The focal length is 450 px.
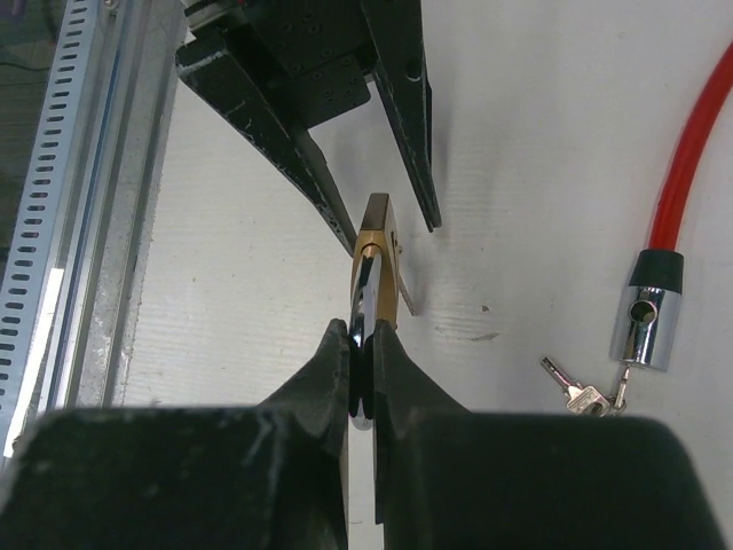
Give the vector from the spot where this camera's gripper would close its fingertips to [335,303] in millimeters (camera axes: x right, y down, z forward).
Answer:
(-19, -2, 127)

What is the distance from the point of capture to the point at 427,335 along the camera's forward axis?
0.26 metres

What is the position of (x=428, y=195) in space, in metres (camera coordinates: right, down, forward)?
(0.029, -0.039, 0.212)

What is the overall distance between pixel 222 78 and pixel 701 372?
10.35 inches

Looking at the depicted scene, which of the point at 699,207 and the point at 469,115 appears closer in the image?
the point at 699,207

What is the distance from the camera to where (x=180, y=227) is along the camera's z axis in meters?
0.31

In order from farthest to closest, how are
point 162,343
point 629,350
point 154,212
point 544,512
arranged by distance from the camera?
point 154,212, point 162,343, point 629,350, point 544,512

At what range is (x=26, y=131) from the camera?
0.44 m

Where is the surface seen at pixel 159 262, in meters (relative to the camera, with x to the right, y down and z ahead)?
(-0.146, -0.011, 0.310)

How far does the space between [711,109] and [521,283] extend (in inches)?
5.44

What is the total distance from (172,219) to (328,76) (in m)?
0.17

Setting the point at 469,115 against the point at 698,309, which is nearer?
the point at 698,309

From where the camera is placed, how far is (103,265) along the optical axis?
0.32 metres

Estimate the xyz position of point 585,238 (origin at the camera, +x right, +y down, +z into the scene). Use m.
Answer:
(0.123, -0.022, 0.250)

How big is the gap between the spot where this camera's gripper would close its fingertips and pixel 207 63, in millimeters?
108

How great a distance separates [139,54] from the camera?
1.154ft

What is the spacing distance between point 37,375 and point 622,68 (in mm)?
439

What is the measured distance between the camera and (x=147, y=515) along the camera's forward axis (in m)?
0.03

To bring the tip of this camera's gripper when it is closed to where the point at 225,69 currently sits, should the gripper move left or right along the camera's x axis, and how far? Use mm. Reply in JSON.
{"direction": "left", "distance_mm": 50}

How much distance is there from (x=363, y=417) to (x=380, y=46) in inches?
5.16

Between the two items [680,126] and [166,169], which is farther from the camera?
[166,169]

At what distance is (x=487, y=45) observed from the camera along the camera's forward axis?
0.931ft

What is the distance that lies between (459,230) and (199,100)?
0.21 metres

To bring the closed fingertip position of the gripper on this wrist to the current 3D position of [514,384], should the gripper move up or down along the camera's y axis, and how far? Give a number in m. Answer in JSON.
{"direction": "down", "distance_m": 0.041}

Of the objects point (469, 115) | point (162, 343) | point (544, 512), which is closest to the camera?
point (544, 512)

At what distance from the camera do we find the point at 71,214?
338 millimetres

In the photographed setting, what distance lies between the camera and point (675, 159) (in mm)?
240
